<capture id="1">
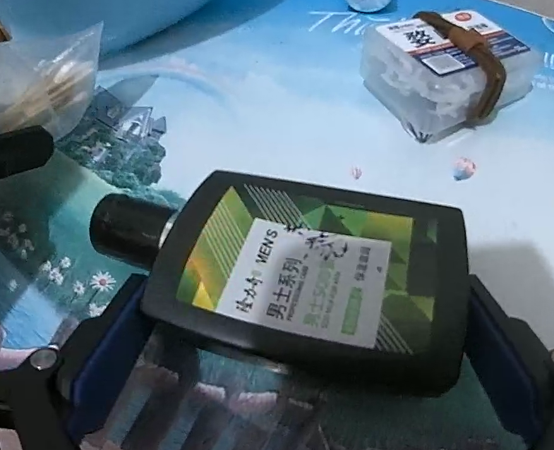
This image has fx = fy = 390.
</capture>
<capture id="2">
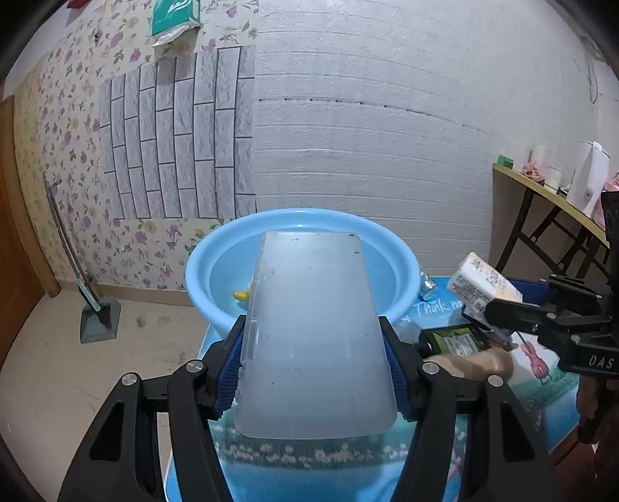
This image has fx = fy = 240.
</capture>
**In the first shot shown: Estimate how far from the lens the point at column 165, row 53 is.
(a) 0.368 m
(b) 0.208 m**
b

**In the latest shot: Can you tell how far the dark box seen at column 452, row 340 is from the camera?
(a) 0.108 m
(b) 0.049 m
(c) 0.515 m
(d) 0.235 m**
d

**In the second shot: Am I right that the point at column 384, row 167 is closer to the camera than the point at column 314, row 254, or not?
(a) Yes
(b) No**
b

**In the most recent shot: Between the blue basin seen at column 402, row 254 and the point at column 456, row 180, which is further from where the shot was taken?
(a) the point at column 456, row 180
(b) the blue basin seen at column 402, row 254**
a

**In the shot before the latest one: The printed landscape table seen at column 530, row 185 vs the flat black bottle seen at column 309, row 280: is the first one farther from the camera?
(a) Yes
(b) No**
a

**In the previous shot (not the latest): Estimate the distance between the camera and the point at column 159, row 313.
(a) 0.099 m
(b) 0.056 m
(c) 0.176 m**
a

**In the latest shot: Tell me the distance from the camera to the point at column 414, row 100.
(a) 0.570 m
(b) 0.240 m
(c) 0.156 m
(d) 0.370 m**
a

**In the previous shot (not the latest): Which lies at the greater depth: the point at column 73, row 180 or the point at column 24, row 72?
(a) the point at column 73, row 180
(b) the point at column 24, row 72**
a

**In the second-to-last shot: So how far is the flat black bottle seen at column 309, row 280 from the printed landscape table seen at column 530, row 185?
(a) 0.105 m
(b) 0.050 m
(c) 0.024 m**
a

